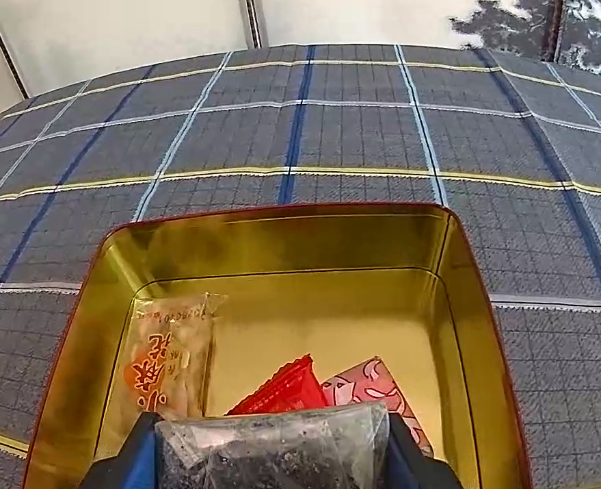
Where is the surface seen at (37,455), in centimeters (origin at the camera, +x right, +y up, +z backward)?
(-10.0, -7.6, -12.2)

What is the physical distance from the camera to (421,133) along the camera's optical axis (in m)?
0.329

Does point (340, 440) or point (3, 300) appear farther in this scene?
point (3, 300)

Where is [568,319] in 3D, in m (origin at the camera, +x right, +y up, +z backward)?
(0.151, -0.035, -0.199)

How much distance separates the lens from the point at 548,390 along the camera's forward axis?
17.2cm

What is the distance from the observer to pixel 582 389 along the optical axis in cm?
17.0

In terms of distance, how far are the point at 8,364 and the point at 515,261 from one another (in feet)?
1.031

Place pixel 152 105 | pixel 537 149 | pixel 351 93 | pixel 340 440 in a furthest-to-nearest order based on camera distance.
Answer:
1. pixel 152 105
2. pixel 351 93
3. pixel 537 149
4. pixel 340 440

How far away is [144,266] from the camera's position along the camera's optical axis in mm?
217

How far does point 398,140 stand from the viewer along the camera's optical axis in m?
0.323

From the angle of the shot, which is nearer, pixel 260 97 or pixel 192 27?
pixel 260 97

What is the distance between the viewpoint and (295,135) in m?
0.338

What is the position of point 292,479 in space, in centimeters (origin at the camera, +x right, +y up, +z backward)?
(-0.1, -5.6, -8.9)

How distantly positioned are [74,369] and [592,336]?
264 millimetres

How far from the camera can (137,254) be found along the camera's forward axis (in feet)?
0.690

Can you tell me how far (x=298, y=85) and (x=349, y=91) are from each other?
5.4cm

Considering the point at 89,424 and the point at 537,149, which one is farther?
the point at 537,149

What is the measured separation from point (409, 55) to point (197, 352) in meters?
0.426

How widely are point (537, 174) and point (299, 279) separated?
208 millimetres

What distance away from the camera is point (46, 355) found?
208 millimetres

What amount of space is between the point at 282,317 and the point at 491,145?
0.753 feet

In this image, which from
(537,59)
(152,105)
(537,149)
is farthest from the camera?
(537,59)

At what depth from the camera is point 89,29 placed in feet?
2.045
